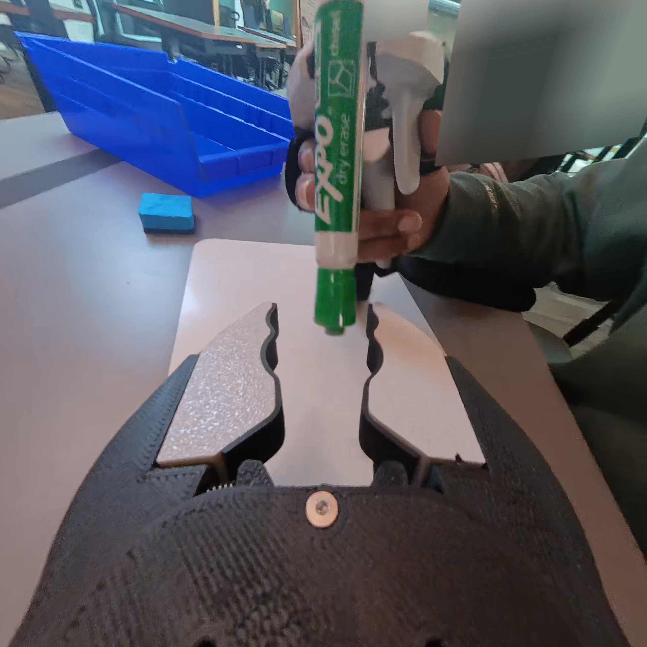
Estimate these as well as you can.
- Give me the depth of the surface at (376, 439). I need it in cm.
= 7
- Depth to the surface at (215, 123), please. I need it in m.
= 0.49
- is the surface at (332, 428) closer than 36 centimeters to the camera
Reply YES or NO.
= YES.
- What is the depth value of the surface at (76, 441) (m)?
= 0.15
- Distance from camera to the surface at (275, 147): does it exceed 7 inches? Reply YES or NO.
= YES.
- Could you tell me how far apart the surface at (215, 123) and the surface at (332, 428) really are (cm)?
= 57
